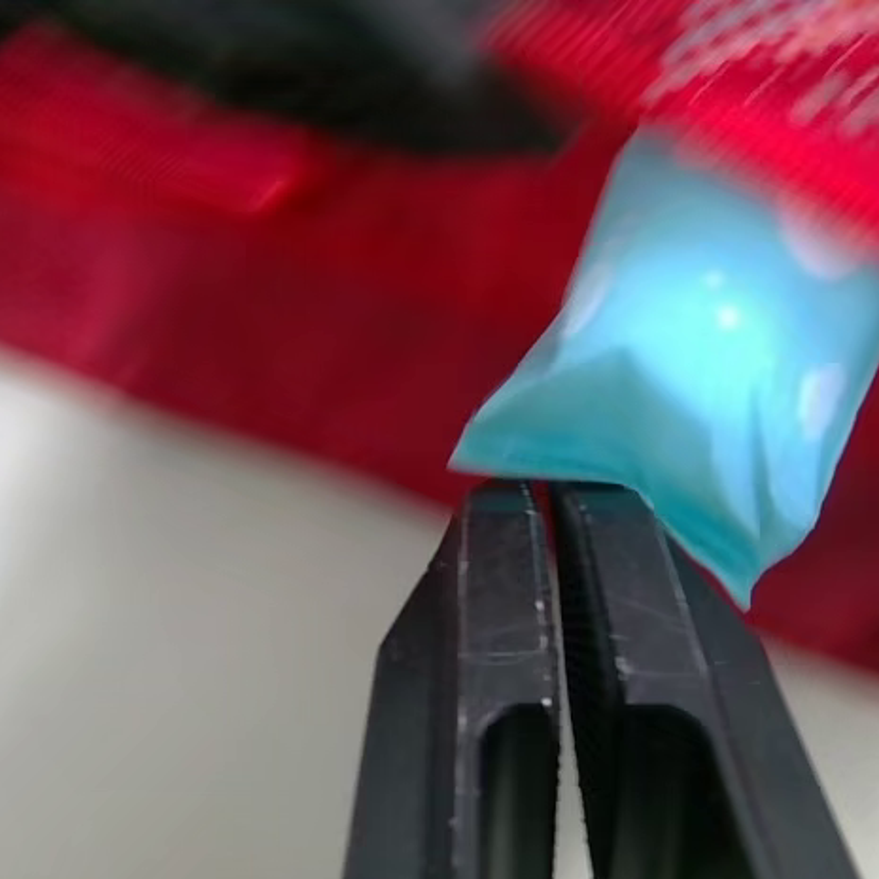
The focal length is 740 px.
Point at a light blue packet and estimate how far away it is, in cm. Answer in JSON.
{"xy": [704, 360], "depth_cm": 8.7}
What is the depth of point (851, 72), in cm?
8.5
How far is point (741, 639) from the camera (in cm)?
6.4
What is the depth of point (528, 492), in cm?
8.5
